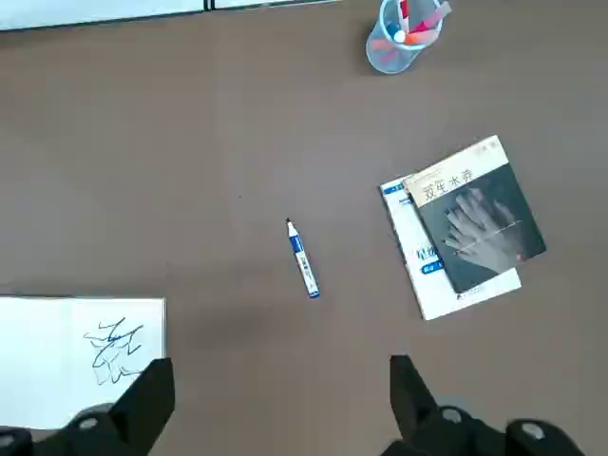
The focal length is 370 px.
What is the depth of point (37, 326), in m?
0.590
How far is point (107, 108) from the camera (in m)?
0.594
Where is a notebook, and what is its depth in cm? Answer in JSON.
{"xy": [82, 361], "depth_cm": 59.5}
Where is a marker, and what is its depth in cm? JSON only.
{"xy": [304, 258], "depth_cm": 59.8}
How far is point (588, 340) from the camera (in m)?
0.631
